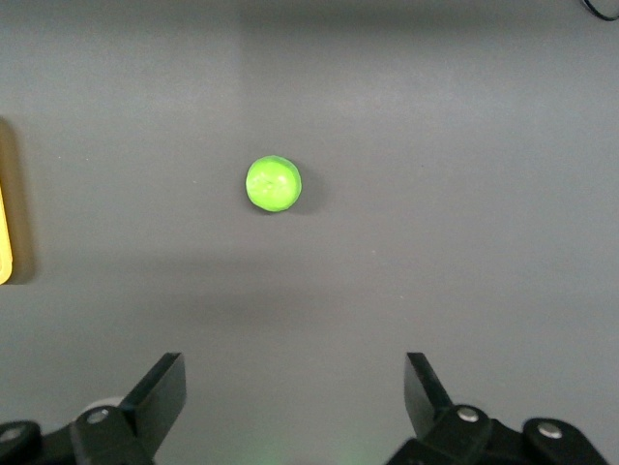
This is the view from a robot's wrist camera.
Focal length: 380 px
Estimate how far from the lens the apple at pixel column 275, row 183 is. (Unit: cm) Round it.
50 cm or so.

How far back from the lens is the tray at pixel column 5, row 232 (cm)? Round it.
That's 57 cm.

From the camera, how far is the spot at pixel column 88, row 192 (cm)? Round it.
Around 57 cm.

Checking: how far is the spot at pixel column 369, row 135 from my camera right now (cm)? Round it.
Depth: 54 cm.

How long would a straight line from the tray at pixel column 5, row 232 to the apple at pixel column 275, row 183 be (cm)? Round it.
The distance is about 43 cm.

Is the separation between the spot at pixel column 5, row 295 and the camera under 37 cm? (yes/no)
no

